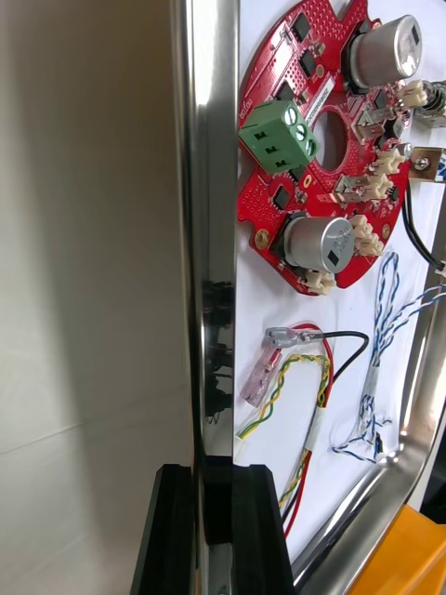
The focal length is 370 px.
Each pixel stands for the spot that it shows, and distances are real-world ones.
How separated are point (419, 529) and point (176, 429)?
0.24 m

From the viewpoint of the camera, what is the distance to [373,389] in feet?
0.94

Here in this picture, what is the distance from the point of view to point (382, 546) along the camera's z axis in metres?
0.28

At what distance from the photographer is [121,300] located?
134 mm

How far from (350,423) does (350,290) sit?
118mm

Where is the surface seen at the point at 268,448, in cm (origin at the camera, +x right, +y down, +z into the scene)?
(3.2, 9.1, 22.1)

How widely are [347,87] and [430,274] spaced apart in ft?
0.60

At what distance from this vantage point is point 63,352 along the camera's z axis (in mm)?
128

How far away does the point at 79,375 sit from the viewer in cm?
13.4

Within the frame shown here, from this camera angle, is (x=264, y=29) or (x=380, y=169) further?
(x=380, y=169)

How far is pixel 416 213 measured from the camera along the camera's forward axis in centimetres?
24.4

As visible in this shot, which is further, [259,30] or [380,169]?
[380,169]

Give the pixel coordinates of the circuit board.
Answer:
(321, 140)

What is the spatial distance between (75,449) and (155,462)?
0.137 feet

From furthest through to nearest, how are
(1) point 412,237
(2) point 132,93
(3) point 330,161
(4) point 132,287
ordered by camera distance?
(1) point 412,237 > (3) point 330,161 > (4) point 132,287 > (2) point 132,93

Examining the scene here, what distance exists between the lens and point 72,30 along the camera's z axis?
0.330 ft

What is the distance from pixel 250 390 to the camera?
190 mm

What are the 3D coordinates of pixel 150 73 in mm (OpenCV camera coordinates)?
(-21, -71, 116)
